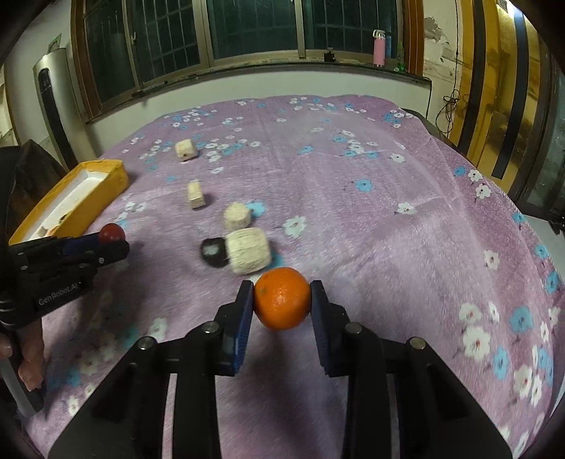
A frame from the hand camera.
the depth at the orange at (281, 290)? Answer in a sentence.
In camera coordinates, the orange at (281, 290) has a depth of 0.102 m.
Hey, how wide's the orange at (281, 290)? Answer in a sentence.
The orange at (281, 290) measures 0.028 m across.
